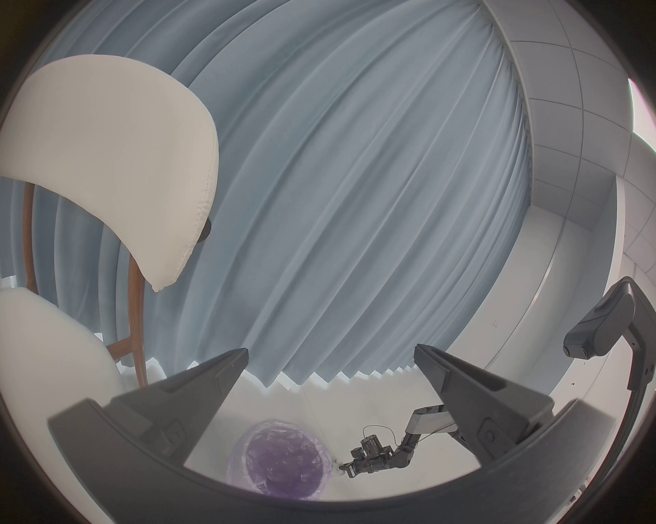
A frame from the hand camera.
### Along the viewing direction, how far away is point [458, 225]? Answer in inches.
Point [458, 225] lies at roughly 31.2 inches from the camera.

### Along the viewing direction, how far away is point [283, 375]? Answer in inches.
Point [283, 375] lies at roughly 30.2 inches from the camera.

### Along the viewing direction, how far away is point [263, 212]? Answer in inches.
Point [263, 212] lies at roughly 17.3 inches from the camera.

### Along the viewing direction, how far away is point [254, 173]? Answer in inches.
Point [254, 173] lies at roughly 12.8 inches from the camera.

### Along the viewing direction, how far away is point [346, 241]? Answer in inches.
Point [346, 241] lies at roughly 21.5 inches from the camera.

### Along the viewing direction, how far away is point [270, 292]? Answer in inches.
Point [270, 292] lies at roughly 18.3 inches from the camera.

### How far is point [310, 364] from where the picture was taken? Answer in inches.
The z-distance from the camera to point [310, 364] is 29.0 inches.

